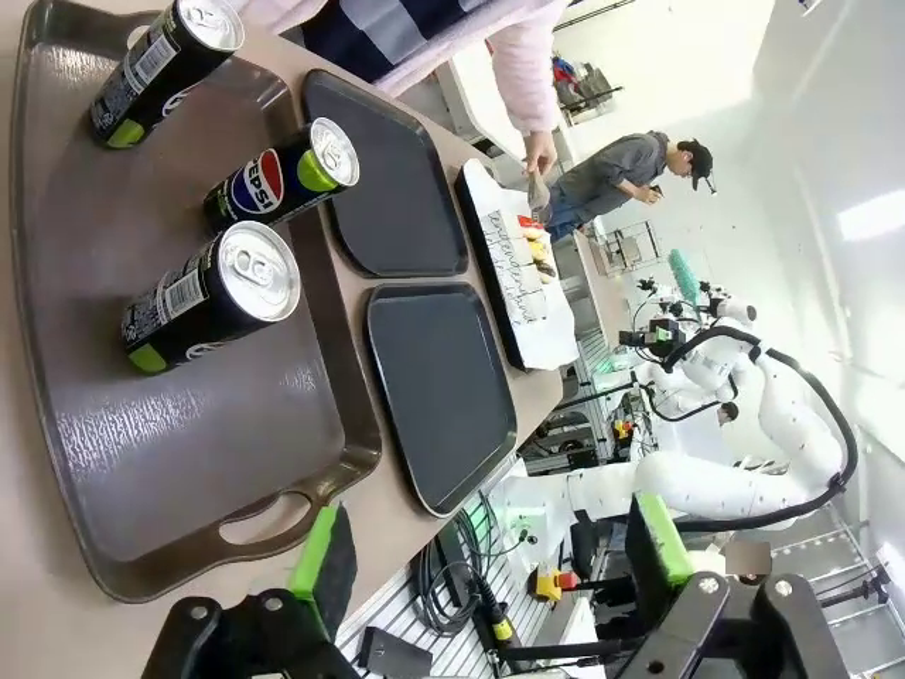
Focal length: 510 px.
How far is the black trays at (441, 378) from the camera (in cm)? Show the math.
Physical size ≈ 26.4 cm
Endpoints: (415, 286), (473, 491)
Apparent size = √((473 − 415)² + (491 − 286)²) = 213 px
Depth = focal length × physical size / apparent size = 510 × 26.4 / 213 = 63.2 cm
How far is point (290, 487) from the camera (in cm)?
36.5
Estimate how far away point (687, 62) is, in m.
3.20
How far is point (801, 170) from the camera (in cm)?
308.4
